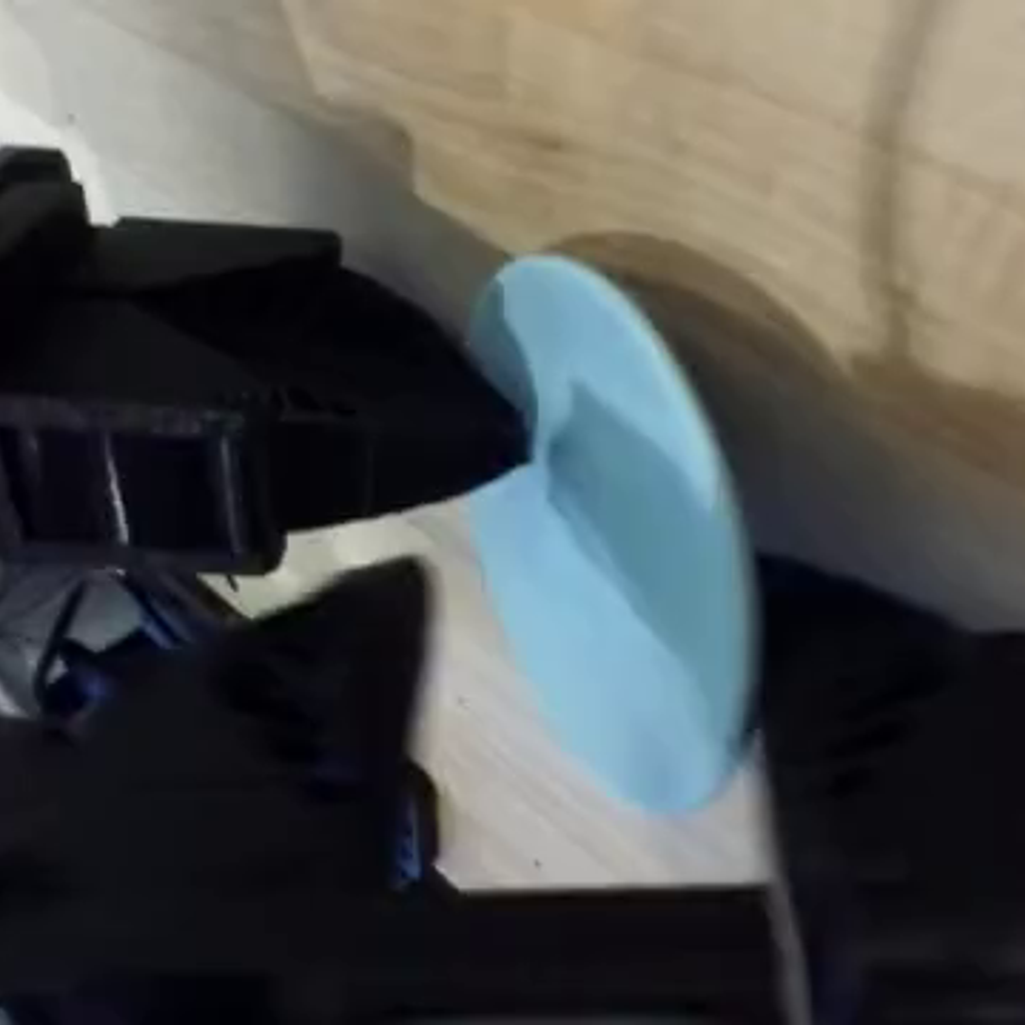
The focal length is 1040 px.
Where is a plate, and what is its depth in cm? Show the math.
Location: (619, 570)
Edge pixels: (525, 257), (693, 808)
Apparent span = √((693 - 525)² + (808 - 257)²) = 576 px
True span ≈ 11.0 cm
Distance = focal length × true span / apparent span = 1040 × 11.0 / 576 = 19.9 cm
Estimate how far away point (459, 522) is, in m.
0.289
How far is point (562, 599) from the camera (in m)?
0.239
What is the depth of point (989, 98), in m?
0.142
